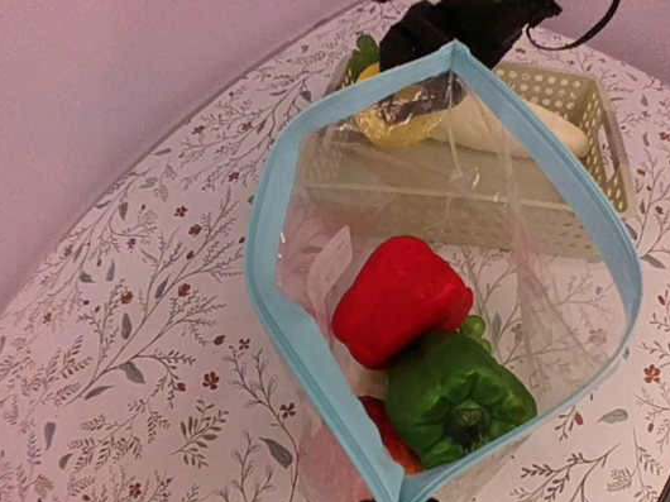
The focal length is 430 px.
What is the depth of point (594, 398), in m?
0.33
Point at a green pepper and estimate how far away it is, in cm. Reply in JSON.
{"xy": [458, 393], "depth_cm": 20.6}
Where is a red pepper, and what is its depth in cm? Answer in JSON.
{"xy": [401, 297], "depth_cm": 26.1}
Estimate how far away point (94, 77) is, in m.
0.40
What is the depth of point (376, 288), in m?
0.27
